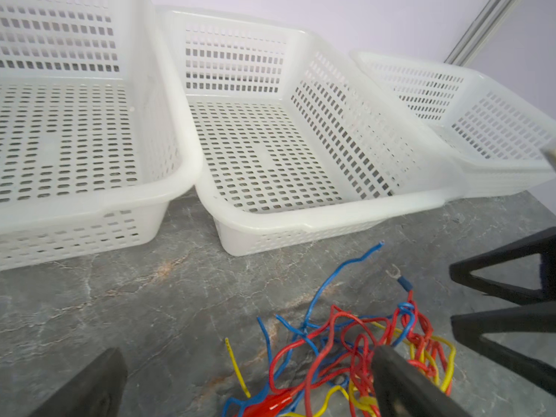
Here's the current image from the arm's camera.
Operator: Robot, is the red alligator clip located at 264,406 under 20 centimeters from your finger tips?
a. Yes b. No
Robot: a
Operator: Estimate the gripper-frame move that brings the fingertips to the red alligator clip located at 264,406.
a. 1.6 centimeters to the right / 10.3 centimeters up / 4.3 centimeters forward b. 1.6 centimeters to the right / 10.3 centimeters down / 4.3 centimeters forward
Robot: b
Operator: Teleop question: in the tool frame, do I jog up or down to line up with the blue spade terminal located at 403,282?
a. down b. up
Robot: a
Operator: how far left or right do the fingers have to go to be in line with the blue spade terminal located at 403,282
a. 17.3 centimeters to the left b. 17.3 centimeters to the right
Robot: b
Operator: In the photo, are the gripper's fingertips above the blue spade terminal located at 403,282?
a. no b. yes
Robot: a
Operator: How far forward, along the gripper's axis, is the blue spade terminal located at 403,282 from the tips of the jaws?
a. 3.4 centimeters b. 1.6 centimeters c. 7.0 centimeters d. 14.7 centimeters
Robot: d
